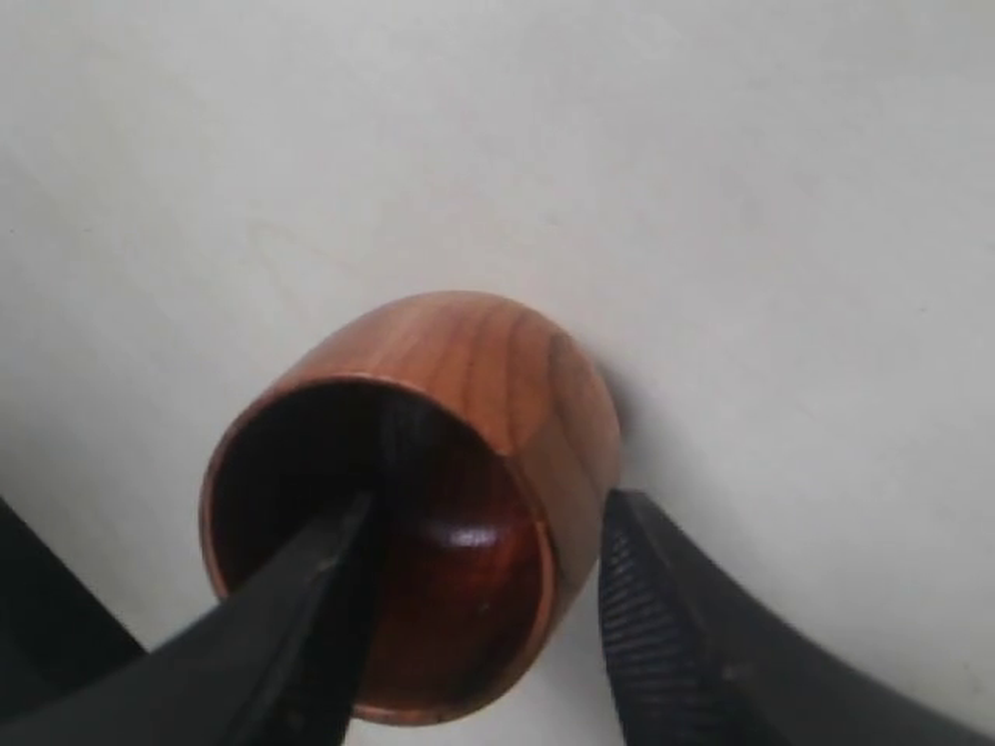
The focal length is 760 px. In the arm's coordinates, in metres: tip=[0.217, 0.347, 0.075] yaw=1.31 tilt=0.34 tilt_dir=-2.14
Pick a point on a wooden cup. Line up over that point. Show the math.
Wooden cup: pixel (474, 389)
Spot straight below the gripper: (590, 388)
Offset right in the picture: about -0.006 m
Offset up in the picture: about 0.022 m
Picture right, in the arm's axes = (cos(yaw), sin(yaw)) = (cos(1.31), sin(1.31)) = (0.258, 0.966)
Picture up, in the arm's axes = (-sin(yaw), cos(yaw)) = (-0.966, 0.258)
Move = offset right * picture right + offset up * picture up = -0.006 * (0.258, 0.966) + 0.022 * (-0.966, 0.258) = (-0.023, 0.000) m
Goal = tip + move = (0.217, 0.347) + (-0.023, 0.000) = (0.194, 0.347) m
Distance to move = sqrt((-0.023)^2 + 0.000^2) = 0.023 m
Lined up already (within 0.02 m)? 0.023 >= 0.02, so no
